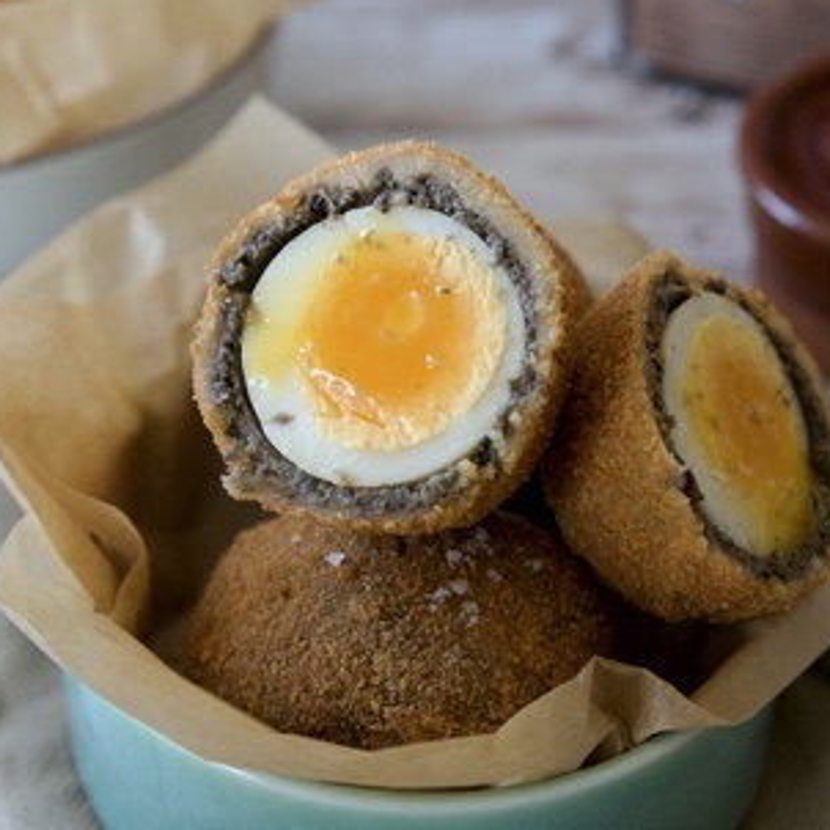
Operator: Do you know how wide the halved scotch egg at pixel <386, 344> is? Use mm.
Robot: 61 millimeters
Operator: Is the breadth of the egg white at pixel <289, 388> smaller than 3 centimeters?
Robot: no
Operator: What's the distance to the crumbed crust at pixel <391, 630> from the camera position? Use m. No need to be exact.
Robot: 0.41 meters
